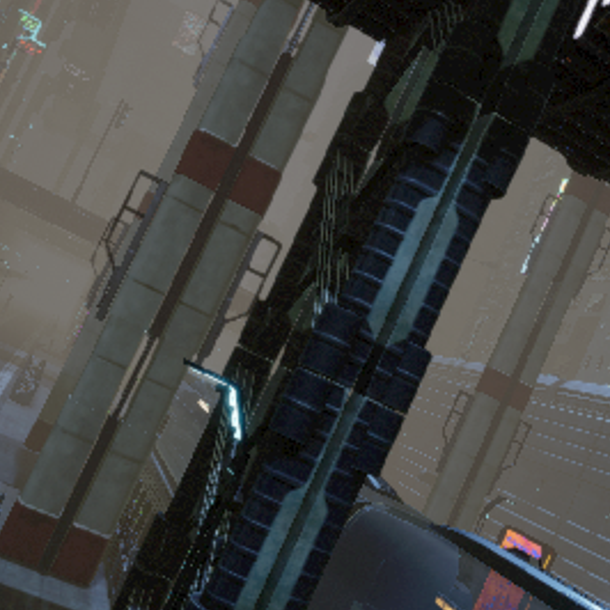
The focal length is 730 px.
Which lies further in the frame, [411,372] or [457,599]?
[457,599]

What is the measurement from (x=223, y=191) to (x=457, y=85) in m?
9.63

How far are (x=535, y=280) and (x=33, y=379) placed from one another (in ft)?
77.8

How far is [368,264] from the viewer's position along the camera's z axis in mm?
6952

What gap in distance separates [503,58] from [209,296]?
10.1 meters

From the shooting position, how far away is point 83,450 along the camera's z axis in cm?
1546

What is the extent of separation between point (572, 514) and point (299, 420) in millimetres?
39224

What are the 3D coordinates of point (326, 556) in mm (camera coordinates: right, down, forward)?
(173, 2364, 6884)

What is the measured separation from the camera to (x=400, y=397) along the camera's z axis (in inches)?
276

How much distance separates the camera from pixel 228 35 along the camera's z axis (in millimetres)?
26904

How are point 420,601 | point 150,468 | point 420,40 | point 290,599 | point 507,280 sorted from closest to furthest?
point 290,599
point 420,40
point 420,601
point 150,468
point 507,280

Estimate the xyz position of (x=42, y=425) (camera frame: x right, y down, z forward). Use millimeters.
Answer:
(-9337, 4271, 25021)

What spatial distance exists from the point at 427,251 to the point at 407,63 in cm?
300

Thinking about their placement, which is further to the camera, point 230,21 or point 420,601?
point 230,21

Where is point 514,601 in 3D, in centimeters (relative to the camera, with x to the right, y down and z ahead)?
(1156, 1676, 4221)

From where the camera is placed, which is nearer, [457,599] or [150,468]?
[457,599]

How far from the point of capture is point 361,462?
6.90 metres

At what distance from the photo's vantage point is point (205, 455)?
9.09 m

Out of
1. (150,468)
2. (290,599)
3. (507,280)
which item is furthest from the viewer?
(507,280)

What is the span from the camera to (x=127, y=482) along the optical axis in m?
15.8

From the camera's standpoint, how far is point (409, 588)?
11860mm

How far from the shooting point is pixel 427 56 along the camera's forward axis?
32.6 ft

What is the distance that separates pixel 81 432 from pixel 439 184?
1105cm
